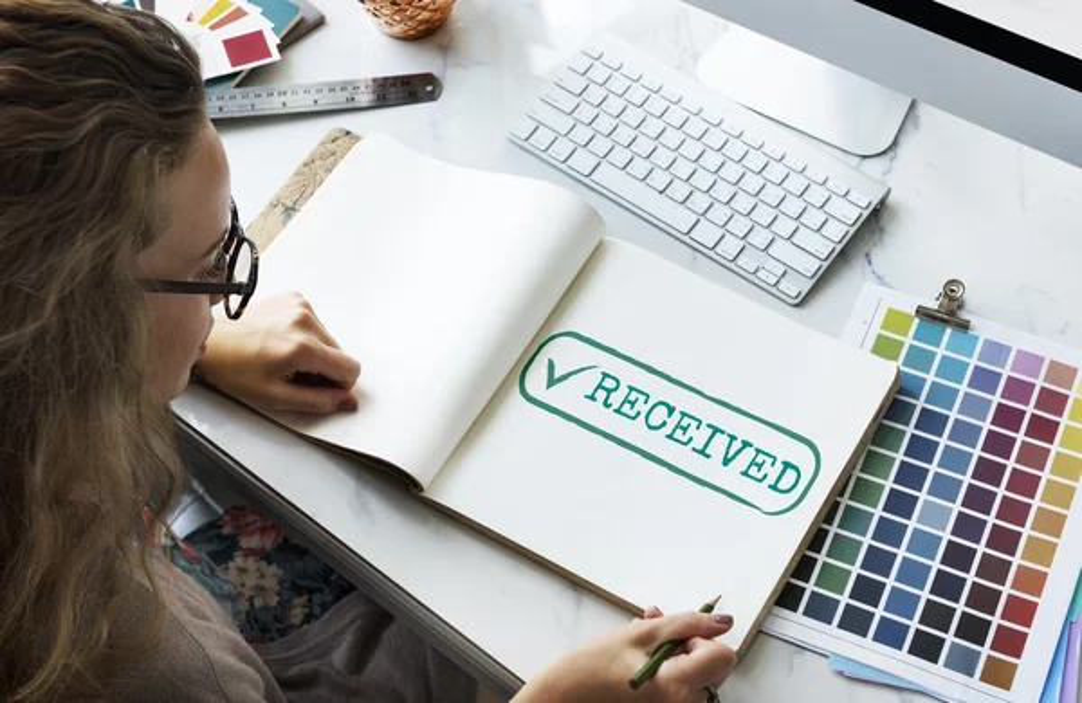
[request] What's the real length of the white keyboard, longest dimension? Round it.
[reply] 26 centimetres.
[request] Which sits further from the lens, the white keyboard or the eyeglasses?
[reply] The white keyboard.
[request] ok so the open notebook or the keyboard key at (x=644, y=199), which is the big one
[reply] The open notebook.
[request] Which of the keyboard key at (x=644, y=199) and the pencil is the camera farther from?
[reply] The keyboard key.
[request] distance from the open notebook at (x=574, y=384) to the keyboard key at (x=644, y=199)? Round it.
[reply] 18 centimetres.
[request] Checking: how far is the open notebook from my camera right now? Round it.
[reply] 133 centimetres.
